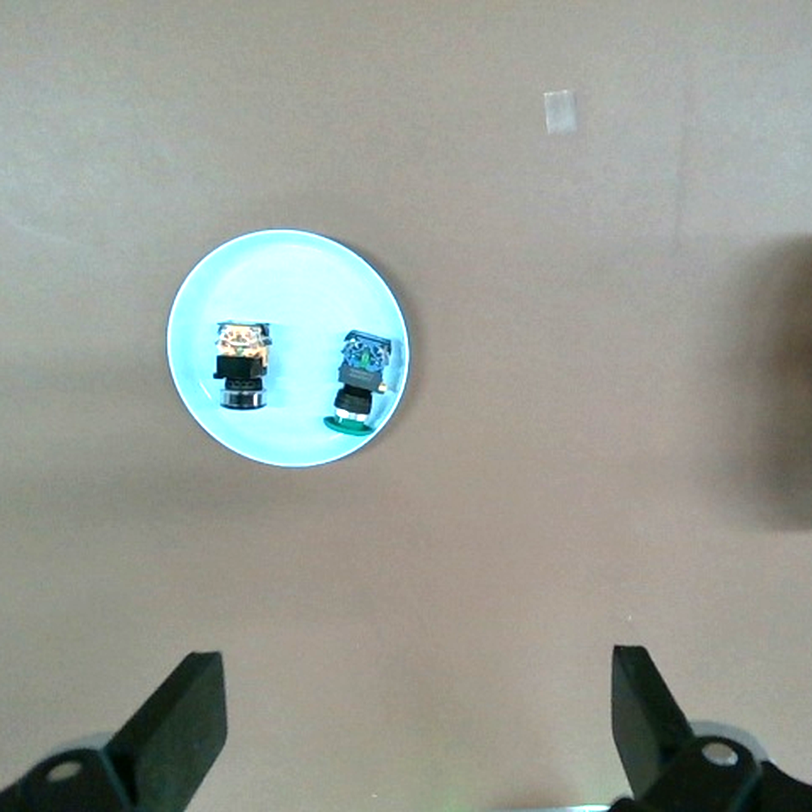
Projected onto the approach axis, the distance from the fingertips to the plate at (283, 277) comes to 35.6 centimeters.
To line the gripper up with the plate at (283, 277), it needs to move 13.0 centimeters to the left.
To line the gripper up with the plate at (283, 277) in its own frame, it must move 13.6 centimeters up.
